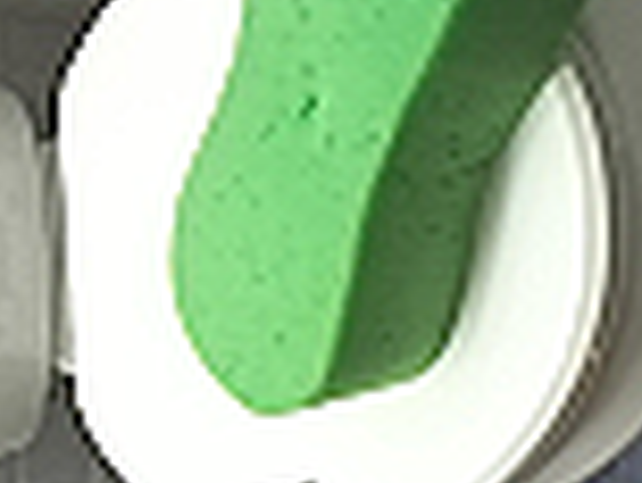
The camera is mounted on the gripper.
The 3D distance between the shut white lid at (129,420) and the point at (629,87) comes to 15.1 in.
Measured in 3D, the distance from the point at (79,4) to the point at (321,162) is 22.6 in.
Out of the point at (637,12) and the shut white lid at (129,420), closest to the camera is the point at (637,12).
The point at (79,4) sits 28.9 in from the camera.
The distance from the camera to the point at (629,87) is 10.1 in.
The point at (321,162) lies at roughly 9.9 in from the camera.
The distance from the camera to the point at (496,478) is 11.1 in.
